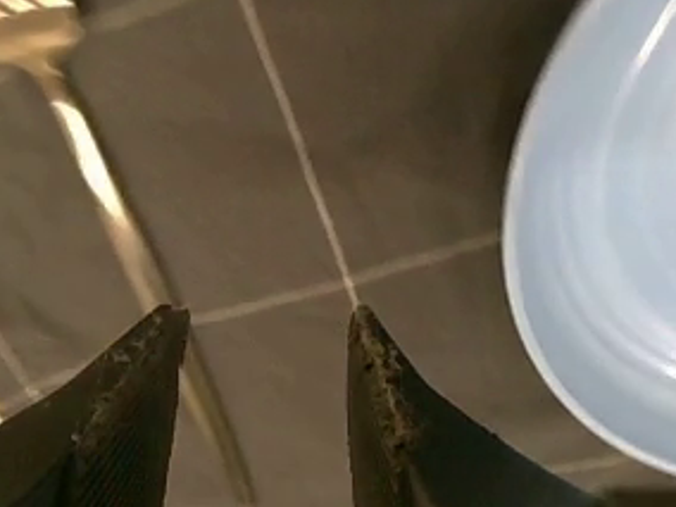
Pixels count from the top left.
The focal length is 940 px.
Please tell me the depth of the spot at pixel 308,79 as seen from the camera. Measure in centimetres.
It's 21.9 centimetres away.
Is the spot at pixel 148,70 out past 10 centimetres from the camera? (yes/no)
yes
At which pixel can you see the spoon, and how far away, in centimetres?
I can't see the spoon here.
Report the depth value at the fork seen at 10,17. Measure in centimetres.
20.2 centimetres.
